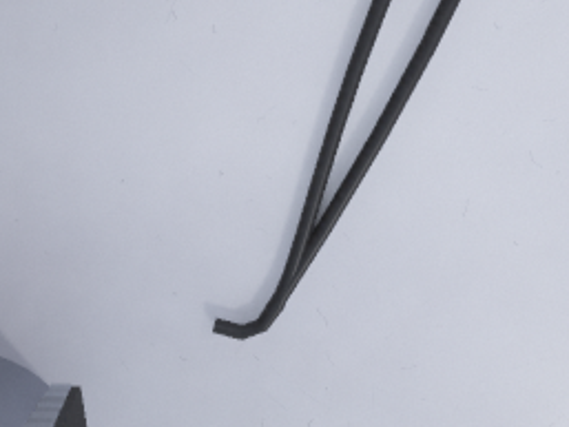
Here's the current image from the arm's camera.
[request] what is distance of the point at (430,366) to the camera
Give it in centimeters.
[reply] 31.8
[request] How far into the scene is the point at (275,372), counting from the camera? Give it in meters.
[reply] 0.326
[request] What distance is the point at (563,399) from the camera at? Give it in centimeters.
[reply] 32.2
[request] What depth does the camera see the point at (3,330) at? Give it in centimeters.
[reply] 32.6
